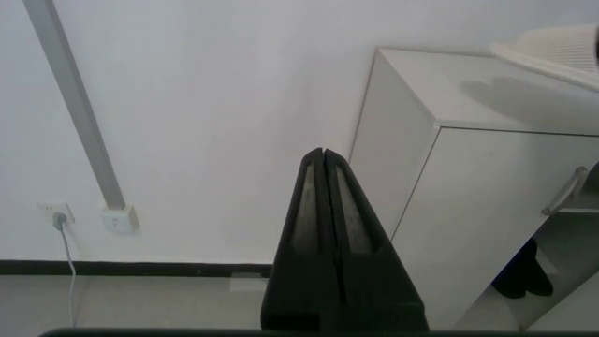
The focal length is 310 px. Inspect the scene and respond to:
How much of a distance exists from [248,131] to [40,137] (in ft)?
1.425

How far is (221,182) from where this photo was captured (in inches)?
29.02

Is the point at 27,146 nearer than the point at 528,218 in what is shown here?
No

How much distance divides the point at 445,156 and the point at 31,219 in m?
0.968

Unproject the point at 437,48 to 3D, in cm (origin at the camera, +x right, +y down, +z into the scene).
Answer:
(25.9, -23.1, 56.9)

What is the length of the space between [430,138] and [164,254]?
31.88 inches

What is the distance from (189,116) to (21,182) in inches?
17.82

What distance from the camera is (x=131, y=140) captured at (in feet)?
2.147

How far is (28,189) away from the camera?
0.726 metres

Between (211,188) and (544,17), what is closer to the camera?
(544,17)

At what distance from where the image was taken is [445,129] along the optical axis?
350 mm

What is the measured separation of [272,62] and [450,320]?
2.234ft

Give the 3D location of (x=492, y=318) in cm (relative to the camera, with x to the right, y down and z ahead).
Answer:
(53.1, 40.1, 83.3)

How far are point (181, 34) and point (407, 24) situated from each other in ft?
1.307

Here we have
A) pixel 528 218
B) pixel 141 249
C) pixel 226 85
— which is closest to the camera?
pixel 528 218

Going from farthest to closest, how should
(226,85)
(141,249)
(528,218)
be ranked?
(141,249)
(226,85)
(528,218)

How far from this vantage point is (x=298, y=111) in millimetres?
632

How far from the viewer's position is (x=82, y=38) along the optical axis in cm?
53.0

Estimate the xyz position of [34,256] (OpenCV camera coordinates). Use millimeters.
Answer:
(-756, 240, 874)

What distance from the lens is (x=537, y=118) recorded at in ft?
1.172

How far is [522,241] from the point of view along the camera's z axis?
498 mm

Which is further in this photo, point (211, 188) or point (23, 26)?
point (211, 188)

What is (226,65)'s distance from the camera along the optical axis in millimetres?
569
